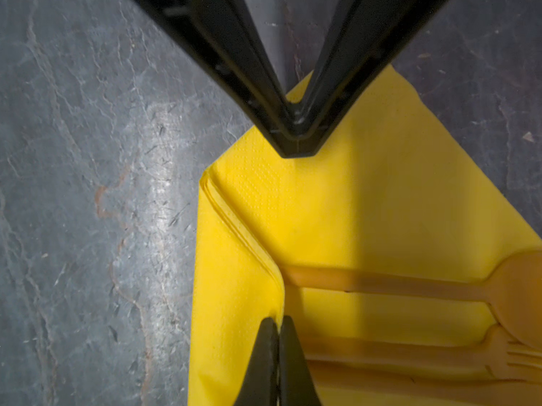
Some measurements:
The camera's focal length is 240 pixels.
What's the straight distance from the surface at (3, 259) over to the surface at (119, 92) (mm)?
~89 mm.
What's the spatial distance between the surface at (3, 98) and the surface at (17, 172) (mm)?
~34 mm.
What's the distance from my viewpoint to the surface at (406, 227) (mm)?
~114 mm.
